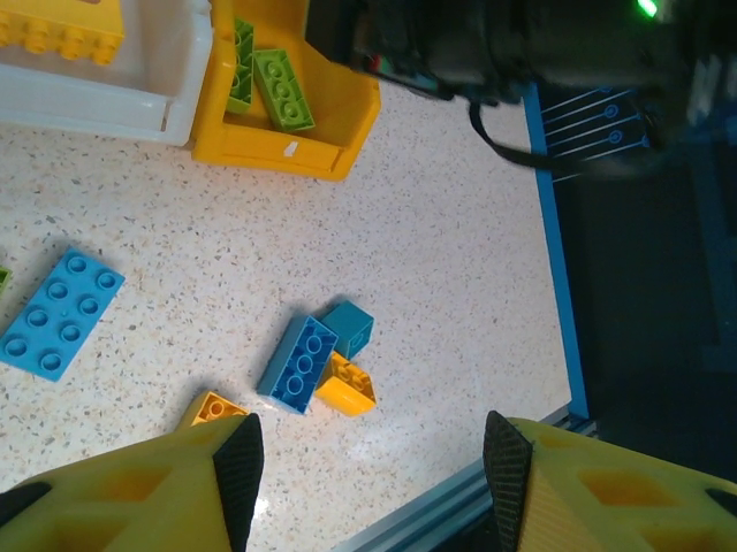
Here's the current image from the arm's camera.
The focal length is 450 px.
If the image were cropped to keep only x < width / 2, would the orange brick at (x=213, y=406) be cut out? -> No.
If a plan requires the blue lego at (x=298, y=362) to be left of the gripper in the camera view, is that requirement met? -> Yes.
